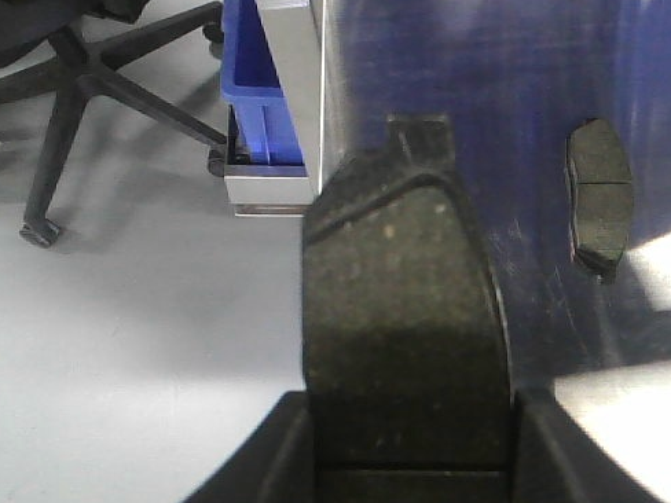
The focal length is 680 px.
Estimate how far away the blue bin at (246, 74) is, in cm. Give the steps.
Real size: about 21.4 cm
Edge pixels: (224, 0), (274, 163)
Apparent size = sqrt((274 - 224)^2 + (163 - 0)^2) = 170 px
Distance from the camera = focal length * real size / apparent size = 680 * 21.4 / 170 = 85.6 cm
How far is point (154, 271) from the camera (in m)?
1.272
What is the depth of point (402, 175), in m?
0.111
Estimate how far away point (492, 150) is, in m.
0.437
